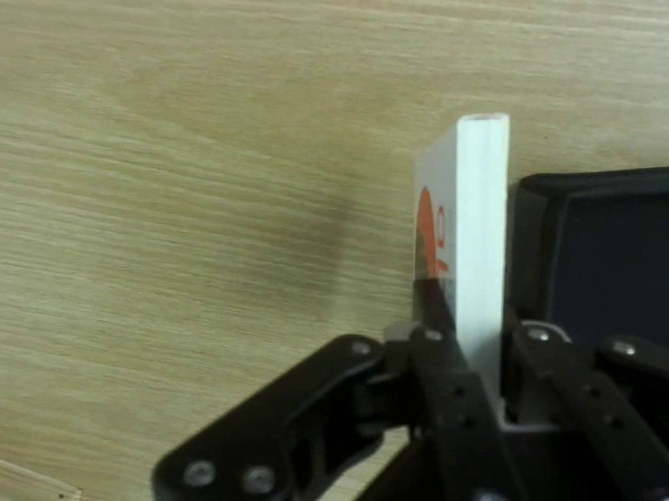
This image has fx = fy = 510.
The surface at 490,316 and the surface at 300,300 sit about 16.1 cm from each other.
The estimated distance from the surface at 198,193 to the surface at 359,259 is 9.3 cm.
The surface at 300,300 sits 28.4 cm from the camera.
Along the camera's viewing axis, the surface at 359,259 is 27.4 cm out.
